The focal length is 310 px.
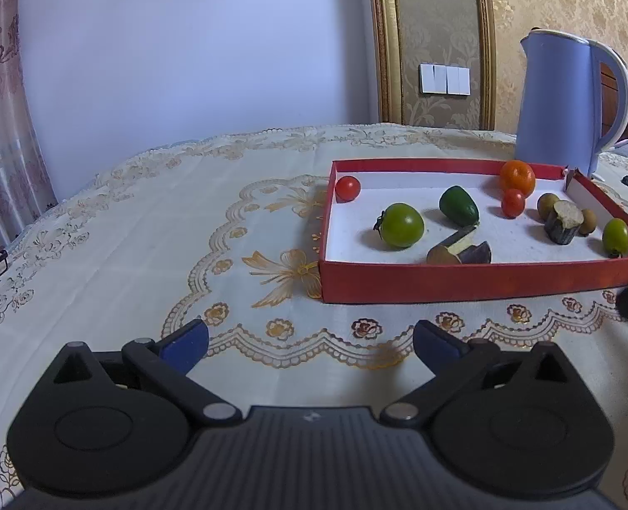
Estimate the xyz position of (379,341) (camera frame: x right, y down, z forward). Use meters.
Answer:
(0.037, 0.050, 0.172)

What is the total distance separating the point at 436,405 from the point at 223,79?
0.97 meters

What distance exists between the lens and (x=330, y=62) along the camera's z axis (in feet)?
2.64

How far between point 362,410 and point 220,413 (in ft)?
0.10

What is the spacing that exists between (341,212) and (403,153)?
0.710 ft

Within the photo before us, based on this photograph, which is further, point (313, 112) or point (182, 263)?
point (313, 112)

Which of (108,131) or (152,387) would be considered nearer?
(152,387)

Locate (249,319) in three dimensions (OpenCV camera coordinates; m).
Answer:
(-0.041, 0.041, 0.192)

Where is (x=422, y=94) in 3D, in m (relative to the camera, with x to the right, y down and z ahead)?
(0.322, -0.472, 0.791)

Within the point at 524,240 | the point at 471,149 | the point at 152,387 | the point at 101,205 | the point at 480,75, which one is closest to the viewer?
the point at 152,387

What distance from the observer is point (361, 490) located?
0.135ft

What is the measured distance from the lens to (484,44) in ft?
2.27

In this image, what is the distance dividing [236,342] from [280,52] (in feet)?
2.89

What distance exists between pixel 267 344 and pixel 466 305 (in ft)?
0.42

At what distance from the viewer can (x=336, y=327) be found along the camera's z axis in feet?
0.60

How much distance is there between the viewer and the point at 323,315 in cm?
19.3

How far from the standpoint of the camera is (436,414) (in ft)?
0.20

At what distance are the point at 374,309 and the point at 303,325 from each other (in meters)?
0.05

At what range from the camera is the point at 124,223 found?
1.104 feet

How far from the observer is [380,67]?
73.6cm

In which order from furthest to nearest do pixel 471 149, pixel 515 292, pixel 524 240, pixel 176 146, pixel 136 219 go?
1. pixel 176 146
2. pixel 471 149
3. pixel 136 219
4. pixel 524 240
5. pixel 515 292

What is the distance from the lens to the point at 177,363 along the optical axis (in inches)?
4.05

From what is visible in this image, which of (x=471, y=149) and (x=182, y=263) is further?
(x=471, y=149)
